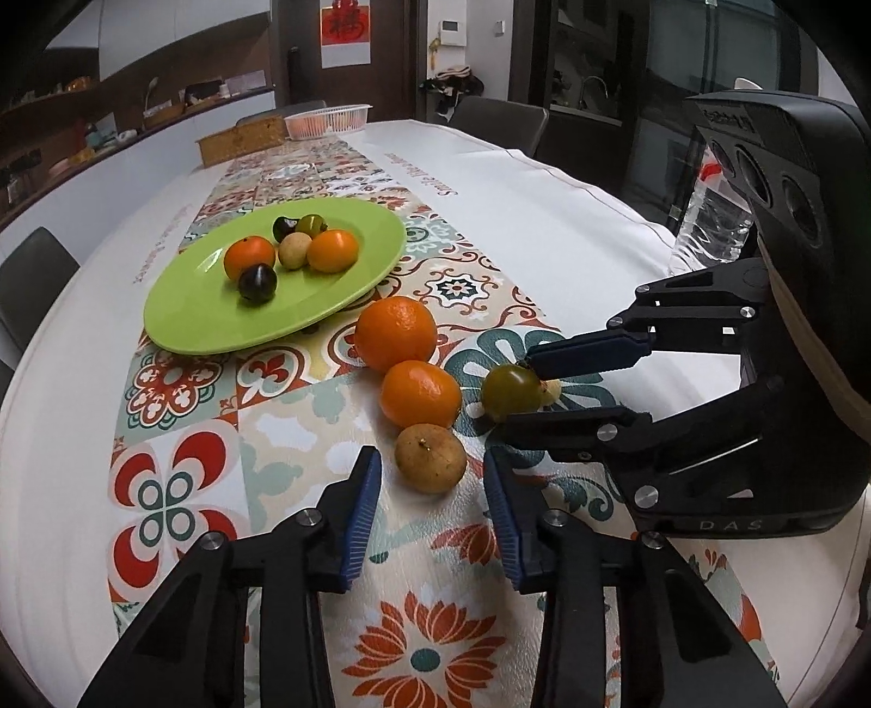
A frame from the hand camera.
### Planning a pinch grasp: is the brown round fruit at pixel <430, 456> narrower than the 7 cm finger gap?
yes

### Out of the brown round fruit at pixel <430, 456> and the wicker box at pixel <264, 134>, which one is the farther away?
wicker box

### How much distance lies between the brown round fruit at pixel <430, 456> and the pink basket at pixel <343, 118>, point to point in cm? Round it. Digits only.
97

